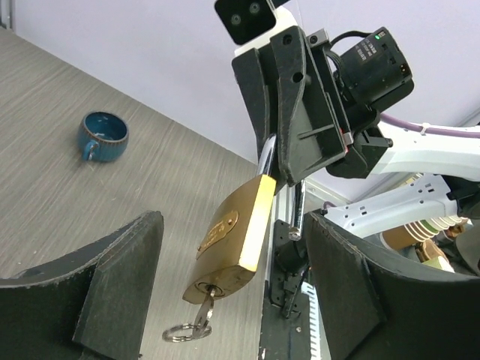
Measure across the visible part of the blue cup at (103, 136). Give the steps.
Physical span: about 9.4 cm
Endpoints: (103, 112), (103, 161)
Apparent span = 161 - 112 = 49 px
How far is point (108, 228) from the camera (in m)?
0.479
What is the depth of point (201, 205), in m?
0.609
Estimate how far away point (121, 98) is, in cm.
68.3
